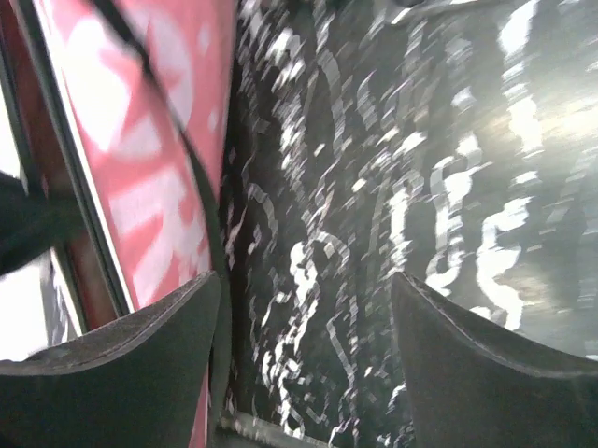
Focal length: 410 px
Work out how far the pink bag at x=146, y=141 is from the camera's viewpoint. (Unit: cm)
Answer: around 26.5 centimeters
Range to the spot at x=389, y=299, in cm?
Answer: around 33.9 centimeters
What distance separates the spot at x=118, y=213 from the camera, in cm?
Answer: around 25.4 centimeters
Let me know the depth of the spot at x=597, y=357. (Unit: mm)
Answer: around 261 millimeters
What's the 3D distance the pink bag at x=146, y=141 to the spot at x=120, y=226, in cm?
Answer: around 5.8 centimeters
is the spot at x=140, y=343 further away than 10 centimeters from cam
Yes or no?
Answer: no
